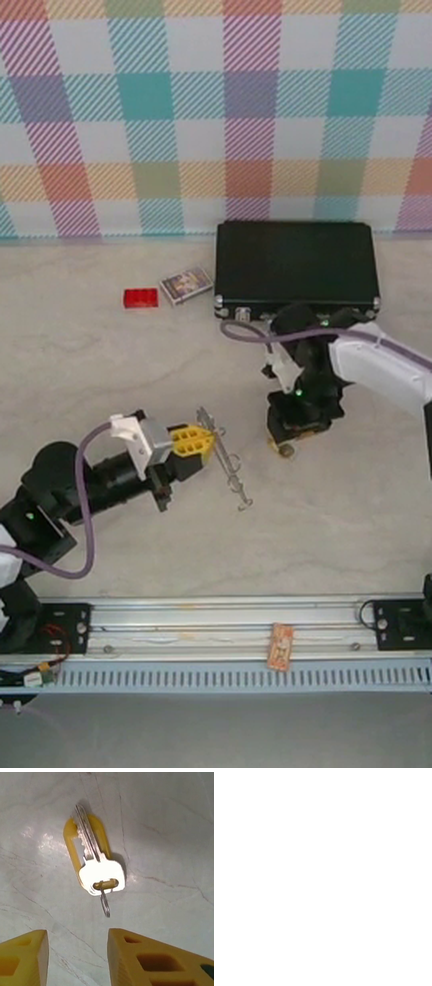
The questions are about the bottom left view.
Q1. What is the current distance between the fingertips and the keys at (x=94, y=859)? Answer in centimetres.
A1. about 5.0 centimetres

